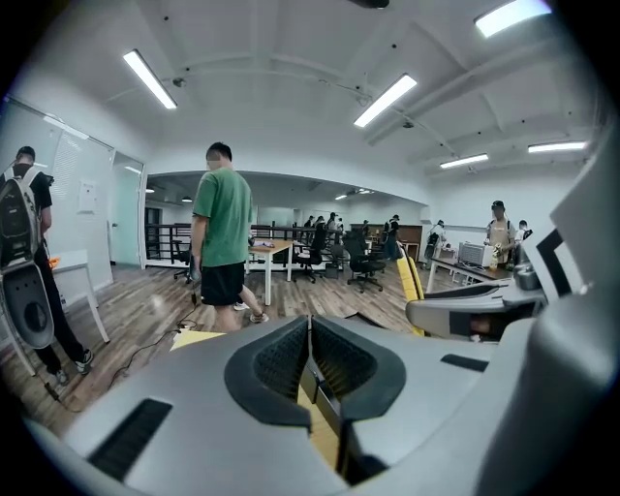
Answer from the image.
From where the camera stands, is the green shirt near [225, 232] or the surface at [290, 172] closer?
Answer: green shirt near [225, 232]
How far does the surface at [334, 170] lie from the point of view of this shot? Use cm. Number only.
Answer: 329.0
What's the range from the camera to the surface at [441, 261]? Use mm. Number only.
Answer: 1619
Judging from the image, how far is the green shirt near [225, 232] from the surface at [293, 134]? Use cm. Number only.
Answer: 326.8
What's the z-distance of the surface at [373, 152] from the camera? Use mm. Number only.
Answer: 3487
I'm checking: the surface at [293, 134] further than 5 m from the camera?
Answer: nope
